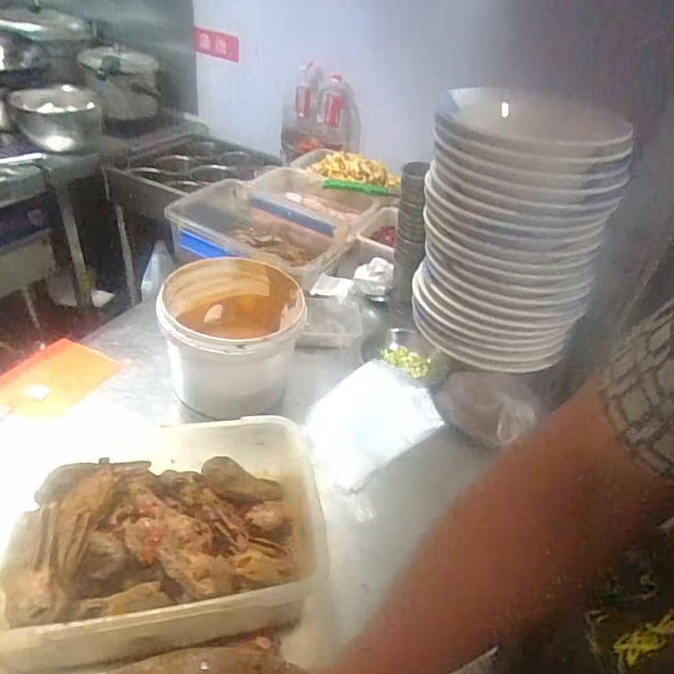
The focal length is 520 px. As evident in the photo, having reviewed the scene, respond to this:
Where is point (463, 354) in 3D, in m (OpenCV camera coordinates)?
(0.219, 0.030, 0.895)

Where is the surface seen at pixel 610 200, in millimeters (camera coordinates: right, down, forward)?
(394, -197, 748)

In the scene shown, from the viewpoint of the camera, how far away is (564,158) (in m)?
0.704

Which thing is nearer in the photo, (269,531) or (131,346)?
(269,531)

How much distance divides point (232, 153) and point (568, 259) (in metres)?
1.521

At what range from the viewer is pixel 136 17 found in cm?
197.8

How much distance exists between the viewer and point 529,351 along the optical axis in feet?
2.867

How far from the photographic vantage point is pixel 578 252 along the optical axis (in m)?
0.786

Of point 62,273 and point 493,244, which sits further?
point 62,273

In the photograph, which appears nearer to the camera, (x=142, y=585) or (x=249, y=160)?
(x=142, y=585)

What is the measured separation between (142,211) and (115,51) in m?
0.488

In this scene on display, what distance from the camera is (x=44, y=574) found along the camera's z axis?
53.2 cm

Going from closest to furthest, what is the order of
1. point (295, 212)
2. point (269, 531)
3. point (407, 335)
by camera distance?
point (269, 531) < point (407, 335) < point (295, 212)

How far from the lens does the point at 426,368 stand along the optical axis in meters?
0.966

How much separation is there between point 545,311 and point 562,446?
212 millimetres

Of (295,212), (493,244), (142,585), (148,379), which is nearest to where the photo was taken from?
(142,585)

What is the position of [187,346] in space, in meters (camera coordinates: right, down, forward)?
(-0.208, 0.014, 0.722)

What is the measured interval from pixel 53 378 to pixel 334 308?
1.698ft

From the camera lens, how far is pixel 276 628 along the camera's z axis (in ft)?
1.934

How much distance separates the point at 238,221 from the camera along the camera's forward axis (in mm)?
1312

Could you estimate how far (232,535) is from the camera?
2.062ft

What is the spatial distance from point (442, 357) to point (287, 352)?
0.294 metres

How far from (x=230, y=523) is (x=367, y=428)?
278 millimetres
